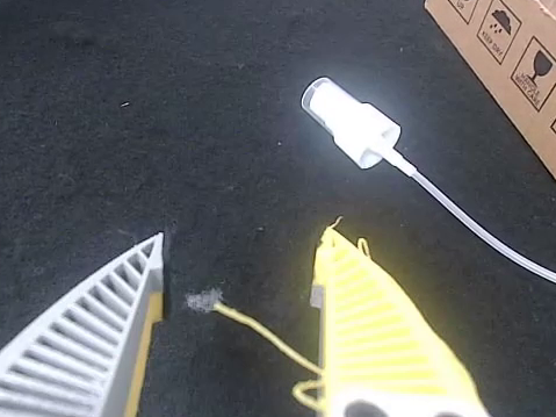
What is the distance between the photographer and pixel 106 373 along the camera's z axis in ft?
0.290

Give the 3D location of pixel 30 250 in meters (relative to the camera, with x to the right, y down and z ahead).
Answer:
(-0.090, 0.015, 0.188)

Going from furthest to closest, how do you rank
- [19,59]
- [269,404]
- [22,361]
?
1. [19,59]
2. [269,404]
3. [22,361]

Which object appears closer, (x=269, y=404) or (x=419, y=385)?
(x=419, y=385)

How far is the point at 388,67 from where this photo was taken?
259 millimetres

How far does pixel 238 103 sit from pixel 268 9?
0.077 metres

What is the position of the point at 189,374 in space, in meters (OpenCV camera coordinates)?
(-0.028, 0.053, 0.170)

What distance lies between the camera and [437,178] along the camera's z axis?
222mm

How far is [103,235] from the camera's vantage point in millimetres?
194

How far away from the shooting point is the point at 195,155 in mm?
218

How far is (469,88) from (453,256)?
93 mm

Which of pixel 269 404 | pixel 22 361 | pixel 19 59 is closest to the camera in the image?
pixel 22 361

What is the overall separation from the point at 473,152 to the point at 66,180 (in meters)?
0.169

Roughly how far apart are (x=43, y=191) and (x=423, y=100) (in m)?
0.171

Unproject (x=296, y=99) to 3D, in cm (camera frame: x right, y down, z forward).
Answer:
(0.9, -5.0, 24.2)

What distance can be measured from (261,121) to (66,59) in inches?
4.11

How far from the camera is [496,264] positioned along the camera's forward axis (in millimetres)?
201

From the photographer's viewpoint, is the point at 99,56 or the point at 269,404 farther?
the point at 99,56

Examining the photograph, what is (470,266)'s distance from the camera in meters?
0.200

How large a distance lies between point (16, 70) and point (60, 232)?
0.332ft

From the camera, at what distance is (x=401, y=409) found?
0.081 meters

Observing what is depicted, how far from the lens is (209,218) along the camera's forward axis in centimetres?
20.2
